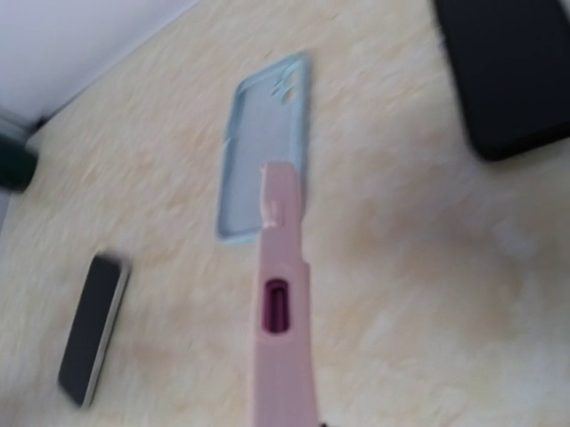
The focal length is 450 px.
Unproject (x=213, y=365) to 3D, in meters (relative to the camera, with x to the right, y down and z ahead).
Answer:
(-0.048, 0.108, 0.312)

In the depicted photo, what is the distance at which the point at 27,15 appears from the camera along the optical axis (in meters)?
0.56

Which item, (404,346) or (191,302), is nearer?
(404,346)

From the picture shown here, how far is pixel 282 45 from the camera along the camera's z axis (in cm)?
38.8

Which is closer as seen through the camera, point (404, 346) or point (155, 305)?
point (404, 346)

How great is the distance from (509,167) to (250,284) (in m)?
0.18

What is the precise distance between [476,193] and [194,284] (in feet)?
0.73

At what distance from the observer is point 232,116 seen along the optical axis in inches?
15.17

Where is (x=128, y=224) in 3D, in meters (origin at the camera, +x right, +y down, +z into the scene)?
(-0.155, 0.011, 0.450)

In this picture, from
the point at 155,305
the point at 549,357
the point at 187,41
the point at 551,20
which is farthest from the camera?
the point at 187,41

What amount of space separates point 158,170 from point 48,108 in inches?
17.41

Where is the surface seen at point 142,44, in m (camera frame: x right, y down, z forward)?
(-0.194, -0.236, 0.598)

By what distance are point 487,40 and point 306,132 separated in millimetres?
141

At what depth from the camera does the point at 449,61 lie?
0.27m

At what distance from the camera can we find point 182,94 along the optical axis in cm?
47.0

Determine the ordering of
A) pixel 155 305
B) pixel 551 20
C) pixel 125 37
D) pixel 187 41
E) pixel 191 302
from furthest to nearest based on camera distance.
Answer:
pixel 125 37
pixel 187 41
pixel 155 305
pixel 191 302
pixel 551 20

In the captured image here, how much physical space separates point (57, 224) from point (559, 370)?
58.3 centimetres

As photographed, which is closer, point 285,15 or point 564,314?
point 564,314

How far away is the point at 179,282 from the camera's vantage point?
0.37 meters

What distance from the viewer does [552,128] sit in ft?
0.68

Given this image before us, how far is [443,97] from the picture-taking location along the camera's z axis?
267mm

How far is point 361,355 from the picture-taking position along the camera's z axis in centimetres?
24.5

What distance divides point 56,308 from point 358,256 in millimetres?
397
